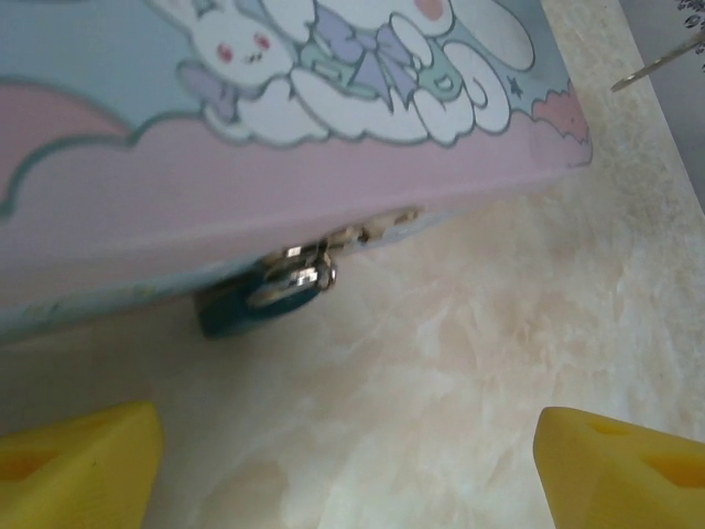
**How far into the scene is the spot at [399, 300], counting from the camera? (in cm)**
approximately 16.5 cm

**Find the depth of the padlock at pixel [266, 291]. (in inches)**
approximately 3.6 in

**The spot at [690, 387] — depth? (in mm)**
approximately 320 mm

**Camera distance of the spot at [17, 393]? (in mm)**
approximately 91 mm

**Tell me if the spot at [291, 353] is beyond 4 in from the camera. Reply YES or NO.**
YES

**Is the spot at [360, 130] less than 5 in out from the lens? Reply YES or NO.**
YES

